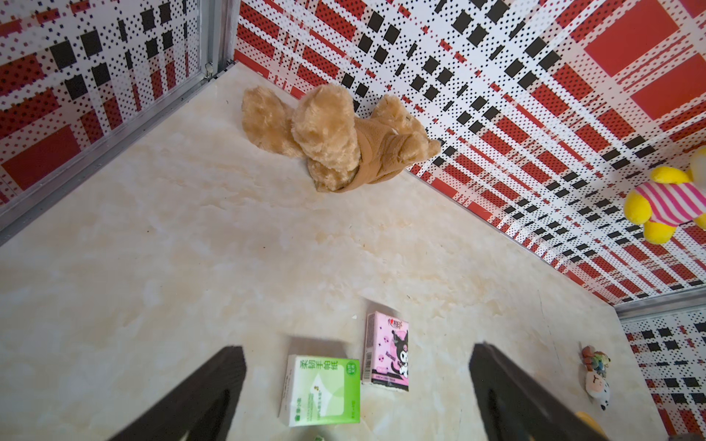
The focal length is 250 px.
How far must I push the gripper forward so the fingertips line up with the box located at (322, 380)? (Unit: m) 0.088m
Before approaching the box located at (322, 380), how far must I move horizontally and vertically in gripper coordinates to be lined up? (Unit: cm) left 3.3cm, then down 15.8cm
